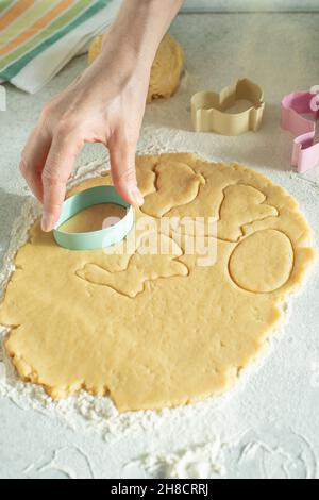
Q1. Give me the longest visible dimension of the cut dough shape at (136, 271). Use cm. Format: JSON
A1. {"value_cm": 8.0}

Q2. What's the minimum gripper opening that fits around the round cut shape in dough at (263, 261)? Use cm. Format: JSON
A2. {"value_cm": 5.2}

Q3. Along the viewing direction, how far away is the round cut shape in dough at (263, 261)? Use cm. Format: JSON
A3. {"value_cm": 71.9}

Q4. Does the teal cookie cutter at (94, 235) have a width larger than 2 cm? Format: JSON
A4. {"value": true}

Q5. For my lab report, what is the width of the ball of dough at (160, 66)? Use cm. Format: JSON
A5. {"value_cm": 8.5}

